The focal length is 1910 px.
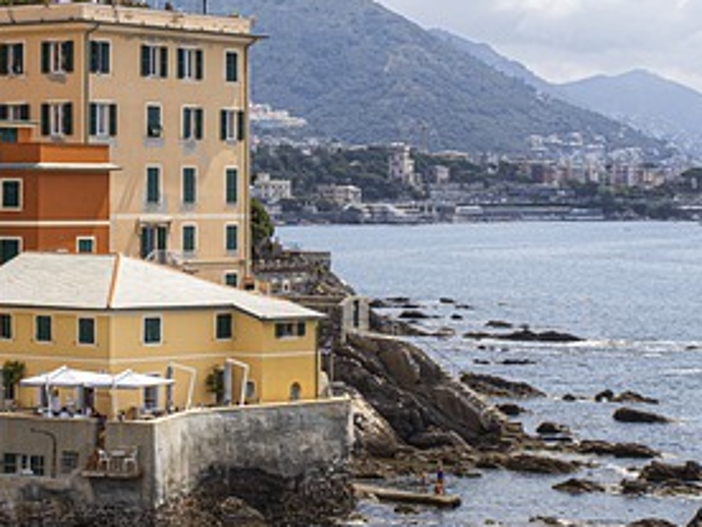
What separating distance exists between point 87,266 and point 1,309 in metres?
3.66

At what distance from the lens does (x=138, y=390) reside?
66.6m

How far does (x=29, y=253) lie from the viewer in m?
73.9

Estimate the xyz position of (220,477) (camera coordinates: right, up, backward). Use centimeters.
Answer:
(-463, -754, -6776)

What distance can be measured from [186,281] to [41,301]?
19.4 ft

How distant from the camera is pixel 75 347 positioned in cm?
6767

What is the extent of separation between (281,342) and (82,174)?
535 inches

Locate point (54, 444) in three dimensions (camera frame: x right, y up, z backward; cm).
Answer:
(-1007, -615, -6490)

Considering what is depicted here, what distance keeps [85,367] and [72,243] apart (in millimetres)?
12567

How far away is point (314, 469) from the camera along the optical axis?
231 feet

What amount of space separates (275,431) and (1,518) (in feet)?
34.2

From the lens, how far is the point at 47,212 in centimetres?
7807

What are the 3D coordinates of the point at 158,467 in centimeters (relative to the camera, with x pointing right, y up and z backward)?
(-645, -684, -6435)

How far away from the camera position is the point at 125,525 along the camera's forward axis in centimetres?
6417

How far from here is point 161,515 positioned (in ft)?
211

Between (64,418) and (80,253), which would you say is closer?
(64,418)

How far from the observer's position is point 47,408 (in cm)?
6651

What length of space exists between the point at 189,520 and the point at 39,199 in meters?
17.9

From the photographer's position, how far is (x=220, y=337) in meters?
70.2

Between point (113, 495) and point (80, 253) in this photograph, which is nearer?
point (113, 495)
